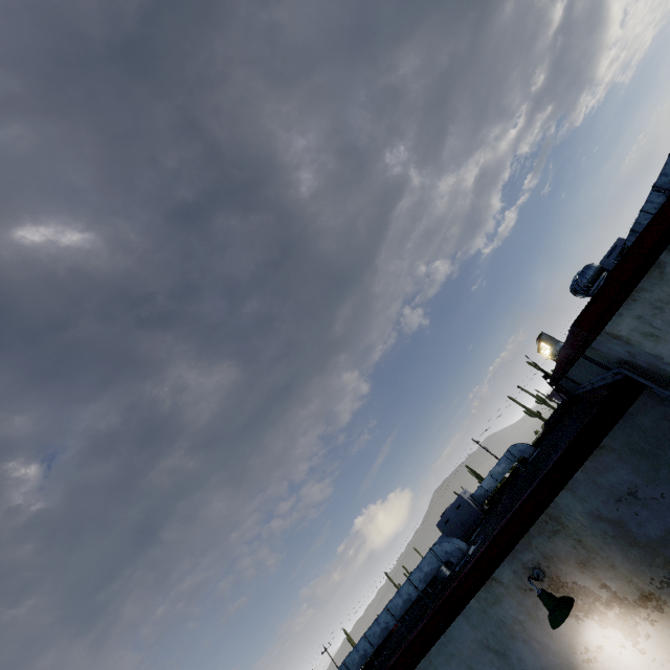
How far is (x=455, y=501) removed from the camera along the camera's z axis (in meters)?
11.3

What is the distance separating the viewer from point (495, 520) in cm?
804

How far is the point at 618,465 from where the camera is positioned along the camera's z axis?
4508 millimetres

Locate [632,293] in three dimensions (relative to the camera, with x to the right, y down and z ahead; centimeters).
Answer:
(311, -43, 350)

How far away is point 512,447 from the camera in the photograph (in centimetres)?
1102

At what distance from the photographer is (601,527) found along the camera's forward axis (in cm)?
448

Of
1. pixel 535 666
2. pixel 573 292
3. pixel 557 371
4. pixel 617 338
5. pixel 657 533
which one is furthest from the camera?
pixel 557 371

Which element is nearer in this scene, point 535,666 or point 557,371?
point 535,666

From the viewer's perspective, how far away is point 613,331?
11.6ft

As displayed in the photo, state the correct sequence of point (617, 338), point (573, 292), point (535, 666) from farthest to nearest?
point (573, 292)
point (535, 666)
point (617, 338)

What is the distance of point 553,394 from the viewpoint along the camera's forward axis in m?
17.5

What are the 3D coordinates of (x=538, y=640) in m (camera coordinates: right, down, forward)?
(2.80, 4.19, 4.60)

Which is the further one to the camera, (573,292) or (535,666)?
(573,292)

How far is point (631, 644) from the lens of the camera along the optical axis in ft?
13.6

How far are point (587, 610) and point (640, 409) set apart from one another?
2734mm

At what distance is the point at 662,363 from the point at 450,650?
5.07 meters

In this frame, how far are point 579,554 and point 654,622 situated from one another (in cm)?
91

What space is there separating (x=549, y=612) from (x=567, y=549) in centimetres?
86

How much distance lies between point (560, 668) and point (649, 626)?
1256mm

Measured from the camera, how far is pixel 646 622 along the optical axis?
412 cm

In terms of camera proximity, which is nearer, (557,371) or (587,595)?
(587,595)

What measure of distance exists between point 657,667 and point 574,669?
0.91 meters

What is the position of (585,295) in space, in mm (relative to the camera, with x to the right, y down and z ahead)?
(4263, -667, 5695)
